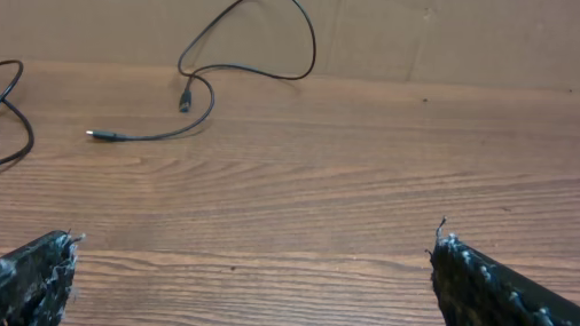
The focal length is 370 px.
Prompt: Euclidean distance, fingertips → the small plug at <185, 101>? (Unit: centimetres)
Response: 42.4 centimetres

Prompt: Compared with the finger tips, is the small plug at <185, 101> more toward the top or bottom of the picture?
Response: top

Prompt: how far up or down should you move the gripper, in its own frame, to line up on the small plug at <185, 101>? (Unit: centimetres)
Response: down: 12.2 centimetres

